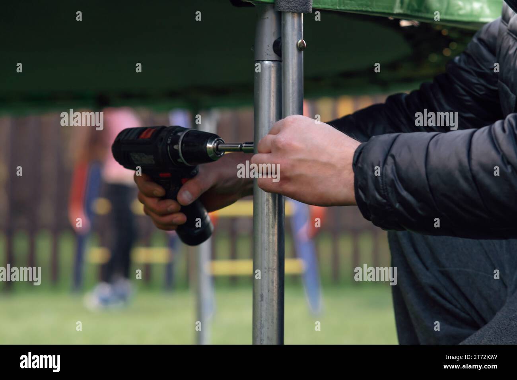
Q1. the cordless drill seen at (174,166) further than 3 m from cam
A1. No

